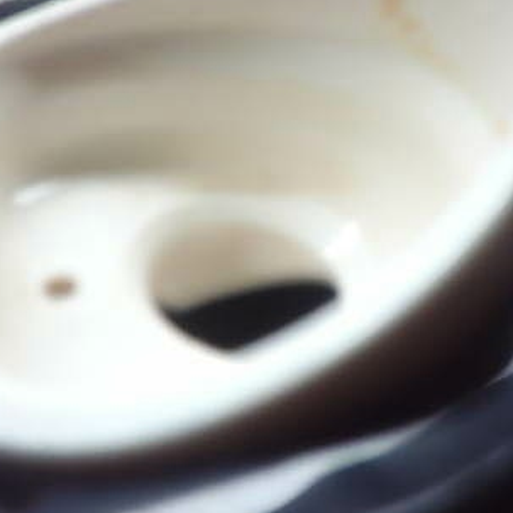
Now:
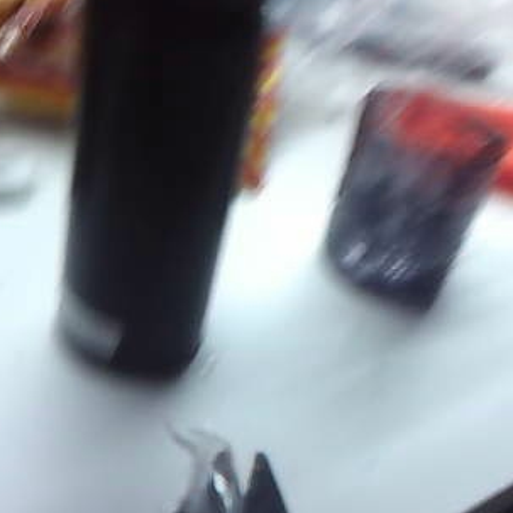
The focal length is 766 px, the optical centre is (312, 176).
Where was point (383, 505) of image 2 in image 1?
out of view
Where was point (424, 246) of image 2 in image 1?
out of view
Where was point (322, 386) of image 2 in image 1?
out of view
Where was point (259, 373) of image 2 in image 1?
out of view
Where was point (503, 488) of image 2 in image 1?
out of view
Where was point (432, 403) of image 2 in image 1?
out of view
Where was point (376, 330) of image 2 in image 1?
out of view
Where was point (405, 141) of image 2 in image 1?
out of view
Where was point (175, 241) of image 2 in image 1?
out of view
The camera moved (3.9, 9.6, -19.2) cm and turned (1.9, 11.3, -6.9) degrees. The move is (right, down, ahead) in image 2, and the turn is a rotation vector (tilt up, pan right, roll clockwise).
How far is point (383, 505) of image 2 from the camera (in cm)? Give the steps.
Match in image 1: out of view, so can't triangulate
Estimated depth ≈ 30.5 cm
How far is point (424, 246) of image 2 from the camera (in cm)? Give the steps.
Match in image 1: out of view, so can't triangulate
Estimated depth ≈ 38.4 cm
